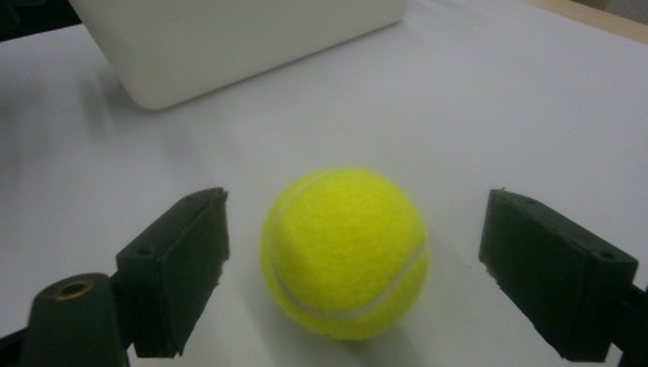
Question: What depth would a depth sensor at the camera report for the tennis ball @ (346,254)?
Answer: roughly 0.104 m

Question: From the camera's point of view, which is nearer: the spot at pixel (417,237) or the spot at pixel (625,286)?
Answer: the spot at pixel (625,286)

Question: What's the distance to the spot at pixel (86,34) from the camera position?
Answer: roughly 0.343 m

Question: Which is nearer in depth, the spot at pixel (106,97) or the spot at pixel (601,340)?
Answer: the spot at pixel (601,340)

